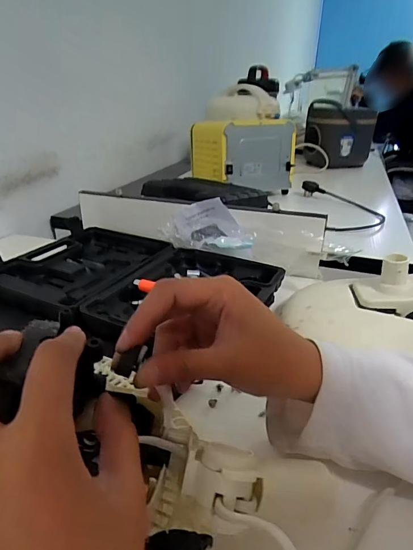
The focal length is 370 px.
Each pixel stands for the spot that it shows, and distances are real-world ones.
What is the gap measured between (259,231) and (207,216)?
0.269 feet

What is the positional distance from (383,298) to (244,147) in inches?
22.73

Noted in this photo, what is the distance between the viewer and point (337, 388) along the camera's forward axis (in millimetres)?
233

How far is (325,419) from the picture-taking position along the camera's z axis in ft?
0.77

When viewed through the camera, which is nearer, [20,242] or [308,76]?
[20,242]

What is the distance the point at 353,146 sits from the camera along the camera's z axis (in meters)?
1.18

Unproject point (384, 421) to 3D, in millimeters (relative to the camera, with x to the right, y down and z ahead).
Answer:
(113, 93, 236)

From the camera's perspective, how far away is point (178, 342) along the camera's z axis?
0.25m

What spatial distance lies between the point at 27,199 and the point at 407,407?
713mm

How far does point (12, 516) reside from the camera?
115 mm

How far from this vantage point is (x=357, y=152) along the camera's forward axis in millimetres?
1216

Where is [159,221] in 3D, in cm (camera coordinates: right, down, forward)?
(-7.1, -8.1, 56.5)

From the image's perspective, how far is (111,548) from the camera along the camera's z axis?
0.12 meters

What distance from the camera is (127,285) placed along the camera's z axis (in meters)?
0.45

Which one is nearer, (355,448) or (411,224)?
(355,448)

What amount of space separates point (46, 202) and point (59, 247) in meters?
0.26

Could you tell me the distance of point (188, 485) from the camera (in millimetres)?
194

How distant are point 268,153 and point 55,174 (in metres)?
0.48

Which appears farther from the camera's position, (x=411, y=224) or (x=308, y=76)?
(x=411, y=224)

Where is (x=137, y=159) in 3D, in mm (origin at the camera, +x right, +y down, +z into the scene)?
(-204, -340, 1091)

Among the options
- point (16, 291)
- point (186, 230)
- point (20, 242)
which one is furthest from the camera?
point (20, 242)

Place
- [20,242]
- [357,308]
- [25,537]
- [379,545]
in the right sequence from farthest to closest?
1. [20,242]
2. [357,308]
3. [379,545]
4. [25,537]

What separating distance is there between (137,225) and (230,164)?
0.33 metres
